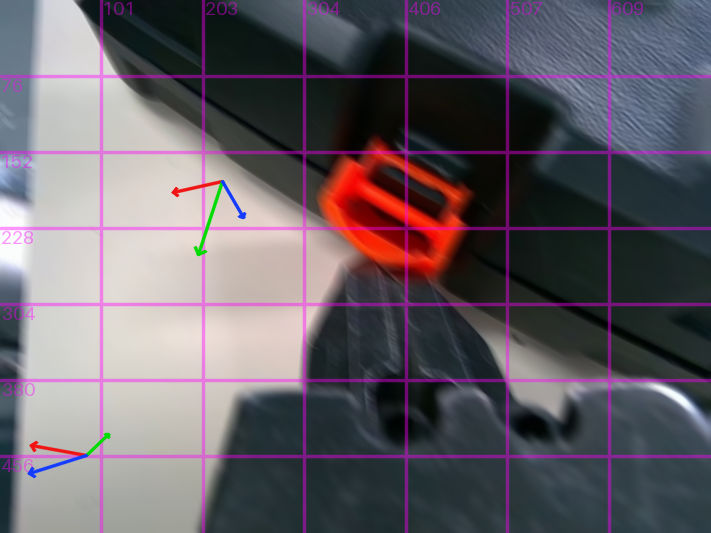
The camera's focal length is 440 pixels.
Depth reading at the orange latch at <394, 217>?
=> 9.5cm
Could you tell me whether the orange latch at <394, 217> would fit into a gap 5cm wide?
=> Yes
